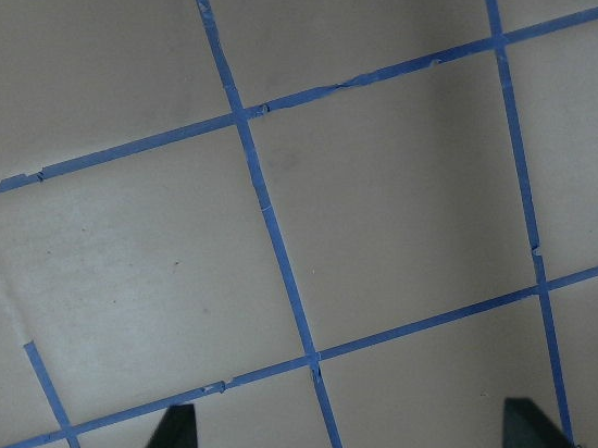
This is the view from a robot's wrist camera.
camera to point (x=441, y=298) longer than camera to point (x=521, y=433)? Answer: Yes.
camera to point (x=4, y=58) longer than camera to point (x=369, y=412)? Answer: No.
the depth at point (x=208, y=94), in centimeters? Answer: ~43.8 cm.
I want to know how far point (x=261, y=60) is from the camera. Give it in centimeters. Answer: ~43.5 cm.
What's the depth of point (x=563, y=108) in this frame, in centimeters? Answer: ~46.1 cm.
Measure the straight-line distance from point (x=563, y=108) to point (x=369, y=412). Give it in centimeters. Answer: ~34.8 cm.
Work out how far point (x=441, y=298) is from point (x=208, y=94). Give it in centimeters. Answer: ~29.0 cm.
